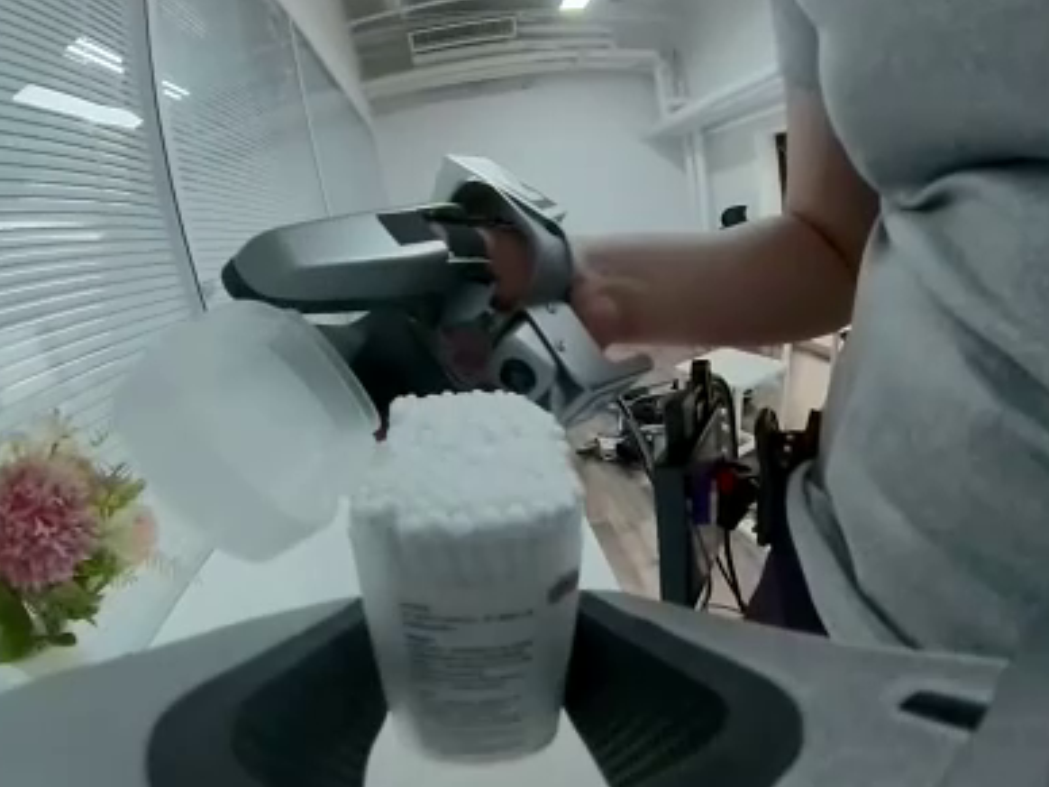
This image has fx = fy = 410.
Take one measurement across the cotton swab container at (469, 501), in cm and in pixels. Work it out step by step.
Actual span ~ 4.6 cm
Edge pixels: (360, 576), (577, 576)
Span in the image = 577 - 360 = 217 px
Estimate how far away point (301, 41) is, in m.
1.531
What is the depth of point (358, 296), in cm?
14.0
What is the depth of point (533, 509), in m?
0.076
